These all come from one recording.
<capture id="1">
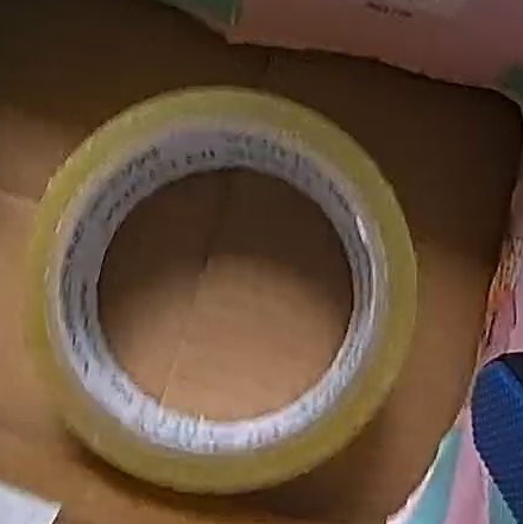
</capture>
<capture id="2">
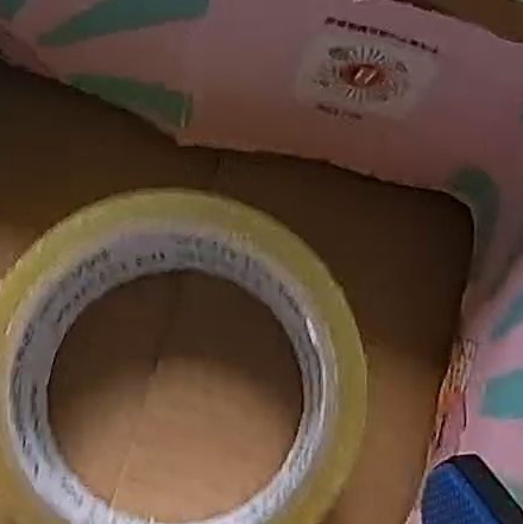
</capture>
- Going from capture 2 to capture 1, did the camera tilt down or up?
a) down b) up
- a
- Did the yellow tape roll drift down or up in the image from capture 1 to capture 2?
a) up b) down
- b
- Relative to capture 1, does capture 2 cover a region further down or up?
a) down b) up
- b
